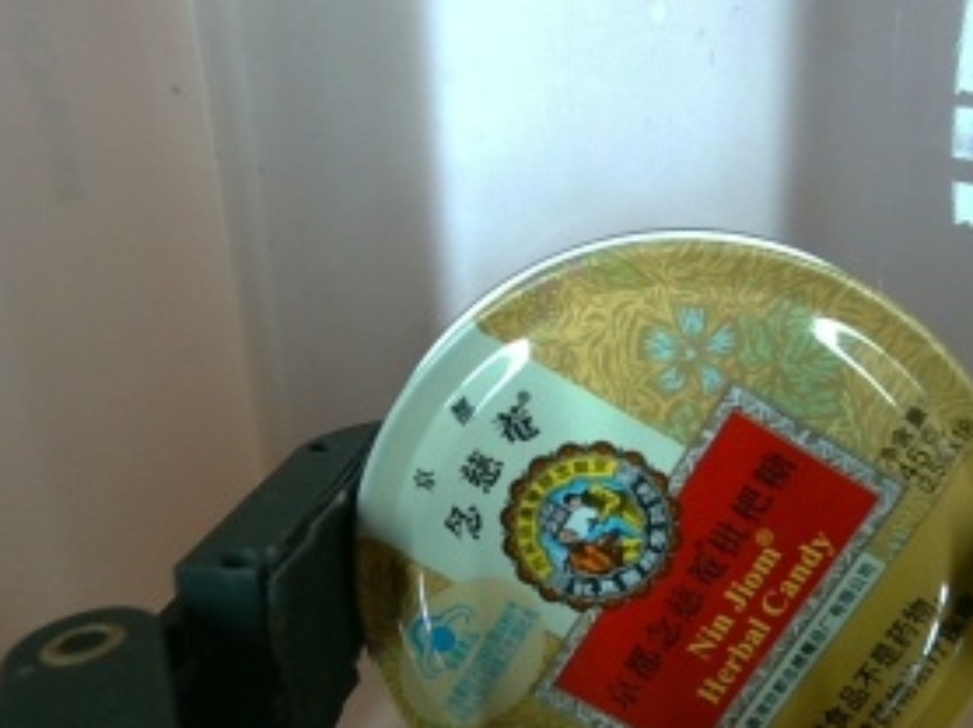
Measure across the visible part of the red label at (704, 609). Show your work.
Physical size ≈ 3.1 cm
Edge pixels: (630, 723), (806, 453)
Size in pixels = √((806 - 630)² + (723 - 453)²) = 322 px
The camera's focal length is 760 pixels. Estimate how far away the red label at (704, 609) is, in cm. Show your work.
Distance = focal length · physical size / size in pixels = 760 · 3.1 / 322 = 7.3 cm
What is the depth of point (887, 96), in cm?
12.0
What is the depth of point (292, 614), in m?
0.06
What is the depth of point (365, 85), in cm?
12.2
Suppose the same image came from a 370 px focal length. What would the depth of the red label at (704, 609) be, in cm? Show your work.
Distance = focal length · physical size / size in pixels = 370 · 3.1 / 322 = 3.6 cm
